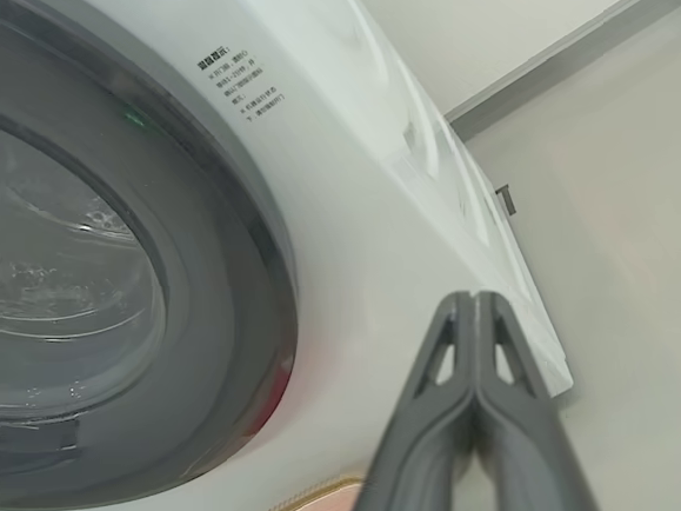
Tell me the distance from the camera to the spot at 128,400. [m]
0.473 metres

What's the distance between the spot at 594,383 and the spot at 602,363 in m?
0.025 metres

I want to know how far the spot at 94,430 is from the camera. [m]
0.485 metres

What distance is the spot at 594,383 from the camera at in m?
0.564 metres

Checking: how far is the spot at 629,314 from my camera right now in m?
0.587 metres

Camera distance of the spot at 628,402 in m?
0.522 metres

